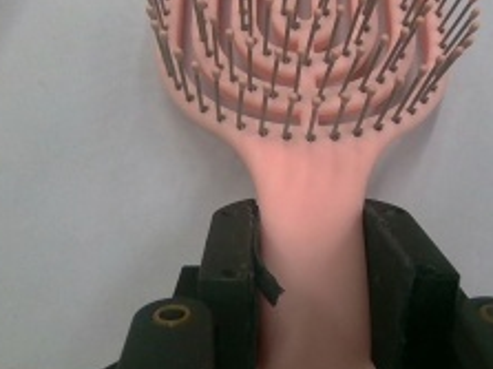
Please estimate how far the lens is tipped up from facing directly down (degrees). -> 16
